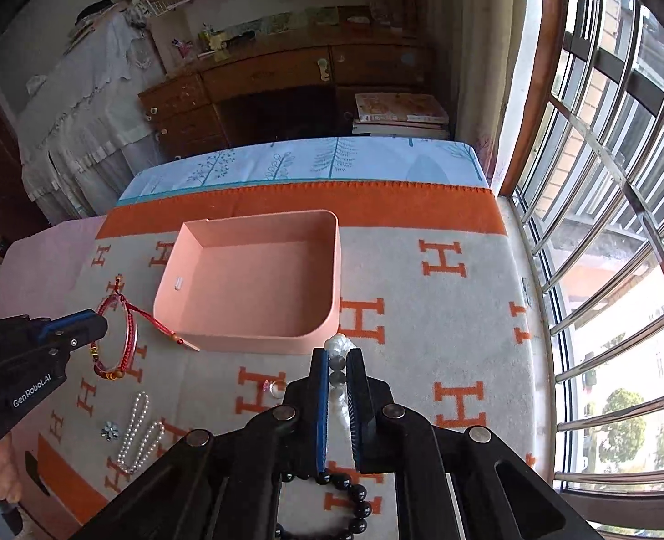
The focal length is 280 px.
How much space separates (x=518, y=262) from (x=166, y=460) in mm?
842

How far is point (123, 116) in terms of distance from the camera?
869 millimetres

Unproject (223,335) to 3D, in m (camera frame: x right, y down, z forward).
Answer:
(-0.087, 0.051, 0.208)

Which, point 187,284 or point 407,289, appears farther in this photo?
point 187,284

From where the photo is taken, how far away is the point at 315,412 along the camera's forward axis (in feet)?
0.246

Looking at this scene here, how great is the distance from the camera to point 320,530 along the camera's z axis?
6.03 inches

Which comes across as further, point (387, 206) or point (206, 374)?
point (387, 206)

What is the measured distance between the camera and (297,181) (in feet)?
1.221

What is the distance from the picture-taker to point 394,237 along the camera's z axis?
11.72 inches

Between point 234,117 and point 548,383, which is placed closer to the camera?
point 548,383

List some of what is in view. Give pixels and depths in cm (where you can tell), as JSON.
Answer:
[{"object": "pink box", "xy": [254, 287], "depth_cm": 28.3}, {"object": "flower brooch", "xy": [109, 430]}, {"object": "black bead bracelet", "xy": [336, 510]}, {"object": "white pearl bracelet", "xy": [338, 344]}]

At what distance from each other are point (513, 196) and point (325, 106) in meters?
0.793

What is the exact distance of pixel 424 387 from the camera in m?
0.212

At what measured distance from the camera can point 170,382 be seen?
23.6cm

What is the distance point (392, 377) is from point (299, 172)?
299 mm

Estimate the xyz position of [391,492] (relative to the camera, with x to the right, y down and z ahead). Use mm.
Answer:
(47, 176, 167)

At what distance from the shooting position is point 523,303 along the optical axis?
0.239 m

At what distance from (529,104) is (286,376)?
83.3 cm
